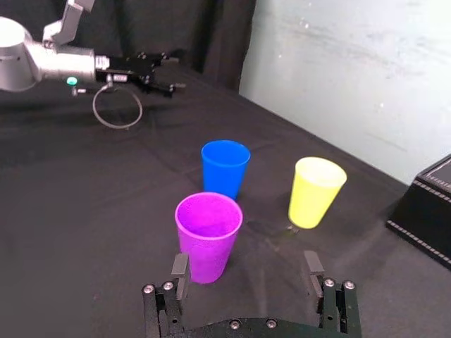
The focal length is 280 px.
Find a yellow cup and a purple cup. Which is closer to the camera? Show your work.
Yellow cup: at (326, 177), depth ≈ 36.6 cm
Purple cup: at (208, 217), depth ≈ 30.9 cm
Depths: 30.9 < 36.6
Answer: purple cup
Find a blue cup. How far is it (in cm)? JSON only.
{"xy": [226, 158], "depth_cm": 40.0}
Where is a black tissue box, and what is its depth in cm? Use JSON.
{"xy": [420, 218], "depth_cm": 36.1}
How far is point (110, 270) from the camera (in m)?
0.296
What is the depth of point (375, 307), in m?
0.298
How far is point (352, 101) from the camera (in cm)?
80.6
